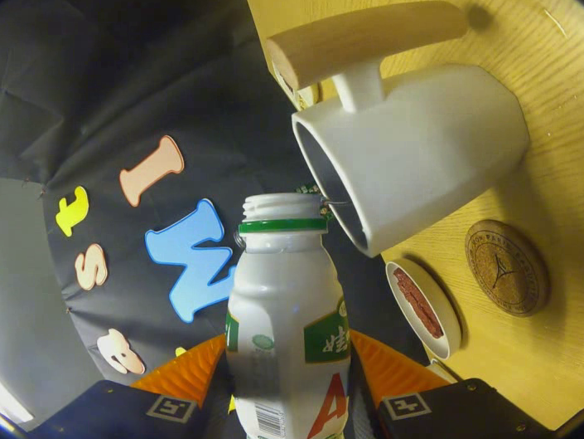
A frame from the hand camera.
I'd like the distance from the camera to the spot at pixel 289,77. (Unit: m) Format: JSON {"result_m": 0.071}
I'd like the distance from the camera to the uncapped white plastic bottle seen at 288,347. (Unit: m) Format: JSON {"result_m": 0.091}
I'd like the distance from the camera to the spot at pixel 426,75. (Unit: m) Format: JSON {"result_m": 0.093}
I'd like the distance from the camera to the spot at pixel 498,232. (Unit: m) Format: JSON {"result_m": 0.144}
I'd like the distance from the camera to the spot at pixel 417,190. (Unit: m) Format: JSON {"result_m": 0.089}
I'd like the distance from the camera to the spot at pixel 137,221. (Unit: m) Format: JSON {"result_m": 0.842}
